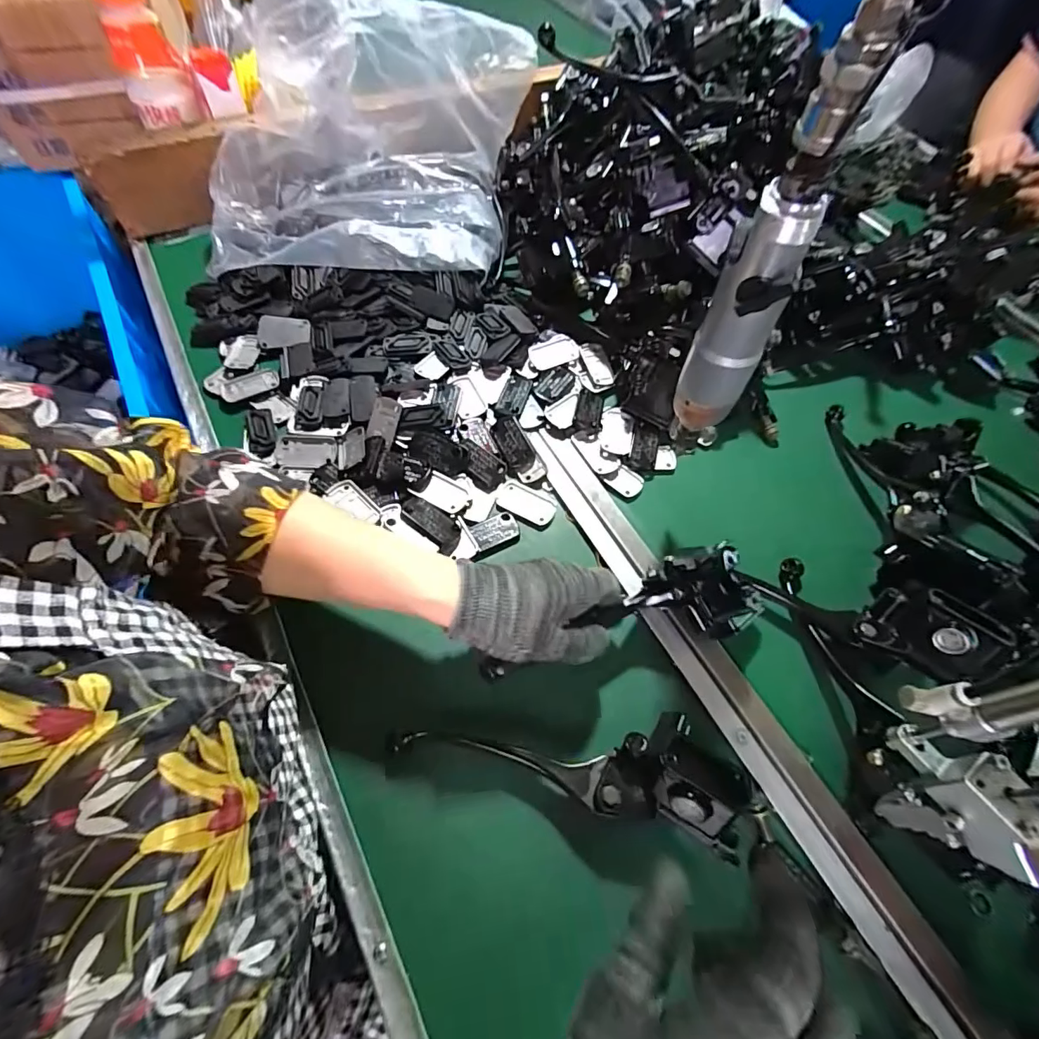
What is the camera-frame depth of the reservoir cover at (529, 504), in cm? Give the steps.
Opposite edges: (498, 487), (554, 518)
Real size across the view ≈ 5.8 cm
Size in pixels = √((554 − 498)² + (518 − 487)²) = 64 px
Focal length ≈ 480 px
Depth = focal length × real size / size in pixels = 480 × 5.8 / 64 = 43.5 cm
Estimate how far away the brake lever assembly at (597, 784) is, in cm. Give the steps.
Opposite edges: (393, 737), (739, 850)
Real size across the view ≈ 23.4 cm
Size in pixels = √((739 − 393)² + (850 − 737)²) = 364 px
Depth = focal length × real size / size in pixels = 480 × 23.4 / 364 = 30.9 cm
